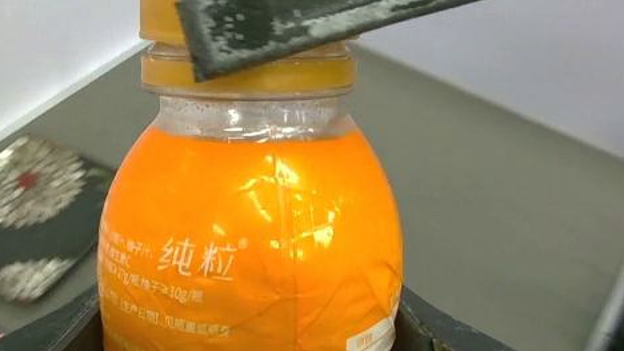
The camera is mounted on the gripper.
claw tip to the shared orange bottle @ (248, 264) distance = 2.7 inches
